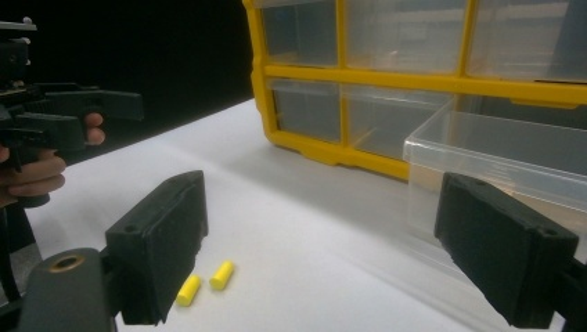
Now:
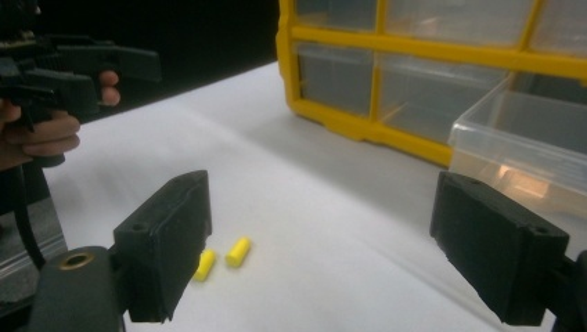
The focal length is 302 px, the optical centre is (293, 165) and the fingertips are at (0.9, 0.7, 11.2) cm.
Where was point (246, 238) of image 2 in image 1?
[230, 262]
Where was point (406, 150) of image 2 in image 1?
[377, 170]
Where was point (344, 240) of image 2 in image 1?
[324, 257]
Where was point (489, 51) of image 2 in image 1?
[435, 78]
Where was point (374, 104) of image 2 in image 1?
[344, 131]
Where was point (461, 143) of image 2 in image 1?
[416, 158]
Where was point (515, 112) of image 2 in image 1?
[466, 130]
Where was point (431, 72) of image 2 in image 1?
[390, 99]
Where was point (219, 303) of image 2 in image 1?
[204, 325]
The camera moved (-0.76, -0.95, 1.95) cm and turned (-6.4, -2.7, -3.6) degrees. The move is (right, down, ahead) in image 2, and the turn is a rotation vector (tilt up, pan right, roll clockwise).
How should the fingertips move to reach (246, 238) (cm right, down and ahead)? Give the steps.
Same point in image 1: (230, 262)
Lens distortion: small
Corrected for the turn = (230, 262) rotated by (6.4, 2.7, 3.6) degrees = (242, 222)
Parallax in y = 222 - 238 = -16 px
Pixels from centre = 222 - 165 = 57 px
Depth = (focal length * move down - pixels from centre * move ahead) / parallax = (302 * (-0.95) - 57 * 1.95) / (-16) = (-286.9 - 111.15) / (-16) = -398.05 / (-16) = 24.9 cm
Right of the camera = (x - centre x) * depth / focal length = (246 - 293) * 24.9 / 302 = -3.9 cm
Down from the camera = (y - centre y) * depth / focal length = (238 - 165) * 24.9 / 302 = 6.0 cm
From the fingertips = (right, down, depth) - fingertips = (-3.9, 6.0, 24.9) - (0.9, 0.7, 11.2) = (-4.8, 5.3, 13.7) cm
Would the fingertips close on that exact spot? no
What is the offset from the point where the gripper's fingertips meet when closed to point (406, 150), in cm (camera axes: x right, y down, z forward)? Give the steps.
Same point in image 1: (377, 170)
Lens distortion: small
Corrected for the turn = (377, 170) rotated by (6.4, 2.7, 3.6) degrees = (393, 142)
Parallax in x = 393 - 406 = -13 px
Pixels from centre = 393 - 293 = 100 px
Depth = (focal length * move right - pixels from centre * move ahead) / parallax = (302 * (-0.76) - 100 * 1.95) / (-13) = (-229.52 - 195) / (-13) = -424.52 / (-13) = 32.7 cm
Right of the camera = (x - centre x) * depth / focal length = (406 - 293) * 32.7 / 302 = 12.2 cm
Down from the camera = (y - centre y) * depth / focal length = (150 - 165) * 32.7 / 302 = -1.6 cm
From the fingertips = (right, down, depth) - fingertips = (12.2, -1.6, 32.7) - (0.9, 0.7, 11.2) = (11.3, -2.3, 21.5) cm
Would the fingertips close on that exact spot? no
